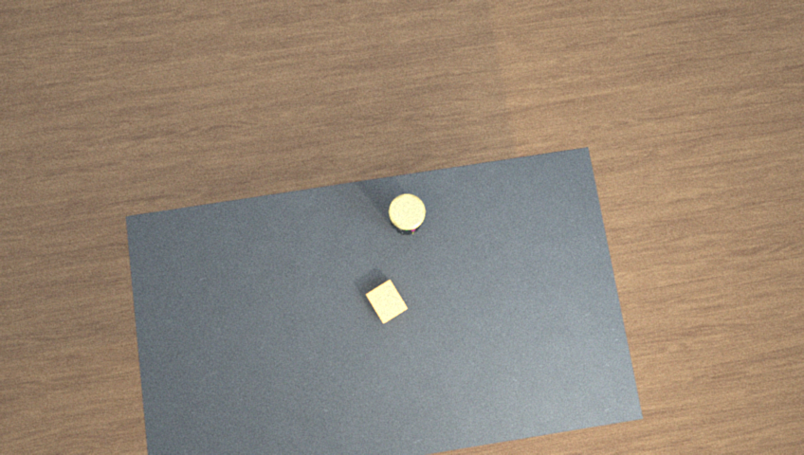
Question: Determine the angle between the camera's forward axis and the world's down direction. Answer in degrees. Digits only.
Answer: 6

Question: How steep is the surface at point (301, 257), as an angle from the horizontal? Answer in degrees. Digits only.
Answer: 0

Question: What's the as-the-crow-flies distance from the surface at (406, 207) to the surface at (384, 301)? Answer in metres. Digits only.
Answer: 0.21

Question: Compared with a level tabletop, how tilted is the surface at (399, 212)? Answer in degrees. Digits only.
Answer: 0

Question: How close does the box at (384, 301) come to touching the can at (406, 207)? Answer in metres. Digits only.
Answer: 0.10

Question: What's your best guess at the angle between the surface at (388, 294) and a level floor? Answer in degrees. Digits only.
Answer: 0

